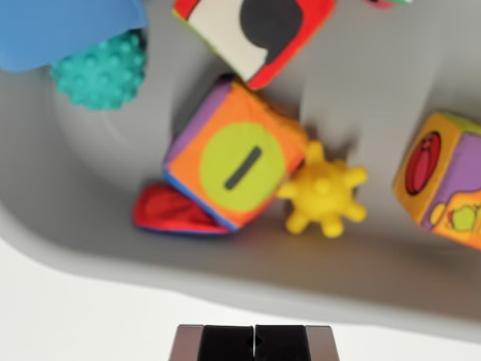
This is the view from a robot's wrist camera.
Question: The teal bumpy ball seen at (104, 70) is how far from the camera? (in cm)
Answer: Around 36.2 centimeters.

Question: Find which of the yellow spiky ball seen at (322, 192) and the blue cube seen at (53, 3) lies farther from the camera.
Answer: Looks like the yellow spiky ball.

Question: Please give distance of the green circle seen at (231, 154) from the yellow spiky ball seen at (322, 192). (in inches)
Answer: Approximately 2.9 inches.

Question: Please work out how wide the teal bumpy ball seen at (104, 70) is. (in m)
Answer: My estimate is 0.063 meters.

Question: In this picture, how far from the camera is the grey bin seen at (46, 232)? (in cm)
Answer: The depth is 35.7 centimeters.

